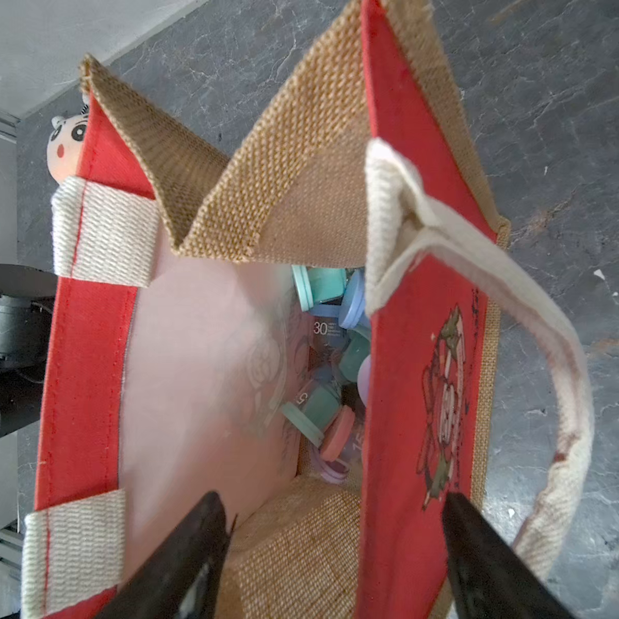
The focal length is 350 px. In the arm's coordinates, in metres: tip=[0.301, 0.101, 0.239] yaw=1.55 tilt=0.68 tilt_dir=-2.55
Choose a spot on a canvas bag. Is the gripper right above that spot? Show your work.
Canvas bag: at (230, 217)
Spot straight below the gripper: (454, 392)
Gap right in the image ≈ -0.040 m
Gap up in the image ≈ 0.080 m
Image right, in the arm's axes = (cos(yaw), sin(yaw)) = (cos(1.55), sin(1.55)) = (0.021, 1.000)
Image up, in the arm's axes = (-sin(yaw), cos(yaw)) = (-1.000, 0.021)
Move = gap right × image right + gap up × image up = -0.040 × (0.021, 1.000) + 0.080 × (-1.000, 0.021) = (-0.081, -0.038) m
Goal = tip + move = (0.301, 0.101) + (-0.081, -0.038) = (0.220, 0.063) m
Distance to move = √((-0.081)² + (-0.038)²) = 0.089 m
Lined up (within 0.02 m)? 0.089 ≥ 0.02, so no
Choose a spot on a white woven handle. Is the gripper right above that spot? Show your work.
White woven handle: at (416, 226)
Spot straight below the gripper: (454, 392)
Gap right in the image ≈ 0.026 m (as if seen from straight overhead; perspective puts the point's pixel left of the landing spot)
Gap up in the image ≈ 0.065 m
Image right, in the arm's axes = (cos(yaw), sin(yaw)) = (cos(1.55), sin(1.55)) = (0.021, 1.000)
Image up, in the arm's axes = (-sin(yaw), cos(yaw)) = (-1.000, 0.021)
Move = gap right × image right + gap up × image up = 0.026 × (0.021, 1.000) + 0.065 × (-1.000, 0.021) = (-0.064, 0.027) m
Goal = tip + move = (0.301, 0.101) + (-0.064, 0.027) = (0.237, 0.128) m
Distance to move = √((-0.064)² + 0.027²) = 0.069 m
Lined up (within 0.02 m)? 0.069 ≥ 0.02, so no
